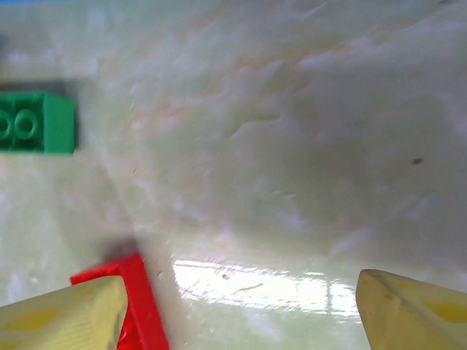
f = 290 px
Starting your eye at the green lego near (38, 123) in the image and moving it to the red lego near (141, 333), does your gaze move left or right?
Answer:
right
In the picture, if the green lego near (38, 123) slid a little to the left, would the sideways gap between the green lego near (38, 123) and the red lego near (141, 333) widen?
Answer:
yes
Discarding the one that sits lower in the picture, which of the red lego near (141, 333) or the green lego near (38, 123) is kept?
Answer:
the green lego
